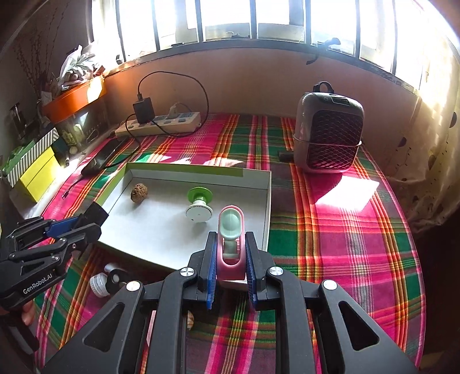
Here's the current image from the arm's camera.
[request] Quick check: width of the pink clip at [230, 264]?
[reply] 1.7 cm
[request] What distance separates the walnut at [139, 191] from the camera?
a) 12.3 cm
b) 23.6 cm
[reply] b
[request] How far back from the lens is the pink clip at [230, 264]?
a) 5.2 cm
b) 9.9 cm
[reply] b
